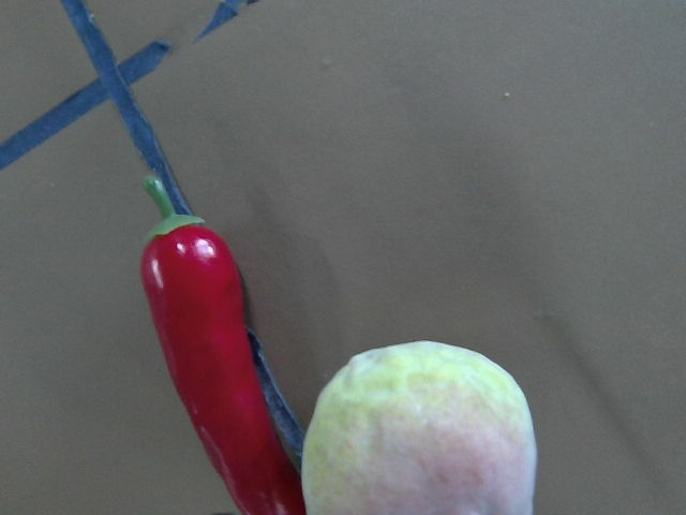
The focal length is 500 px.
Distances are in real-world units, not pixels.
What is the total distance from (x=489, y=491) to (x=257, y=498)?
0.272 feet

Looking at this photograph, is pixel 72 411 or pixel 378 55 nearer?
pixel 378 55

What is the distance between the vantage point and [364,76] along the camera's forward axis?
19.2 centimetres

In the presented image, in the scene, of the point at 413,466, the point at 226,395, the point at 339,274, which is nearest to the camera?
the point at 413,466

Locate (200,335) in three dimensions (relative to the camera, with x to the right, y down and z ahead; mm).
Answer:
(-49, 27, 170)

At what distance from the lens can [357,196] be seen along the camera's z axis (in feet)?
0.634

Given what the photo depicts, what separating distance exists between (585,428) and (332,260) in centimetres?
11.3

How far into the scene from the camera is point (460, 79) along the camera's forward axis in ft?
0.612

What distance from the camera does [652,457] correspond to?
17.9 cm

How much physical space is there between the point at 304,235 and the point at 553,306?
0.098m

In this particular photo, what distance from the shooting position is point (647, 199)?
178 millimetres

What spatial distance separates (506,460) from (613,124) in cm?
12.5

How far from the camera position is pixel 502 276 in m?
0.186

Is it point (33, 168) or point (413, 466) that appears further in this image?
point (33, 168)

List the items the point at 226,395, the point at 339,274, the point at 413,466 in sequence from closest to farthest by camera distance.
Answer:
the point at 413,466 < the point at 226,395 < the point at 339,274

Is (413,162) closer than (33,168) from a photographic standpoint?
Yes

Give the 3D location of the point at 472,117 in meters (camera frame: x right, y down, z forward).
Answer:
(0.048, -0.052, 0.186)

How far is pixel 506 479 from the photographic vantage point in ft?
0.419

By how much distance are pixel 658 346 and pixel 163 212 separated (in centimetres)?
18.6

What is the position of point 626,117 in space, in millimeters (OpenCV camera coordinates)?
(102, -50, 178)

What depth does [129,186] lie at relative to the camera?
0.208 m

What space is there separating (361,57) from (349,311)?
99 mm

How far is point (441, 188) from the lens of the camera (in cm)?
18.8
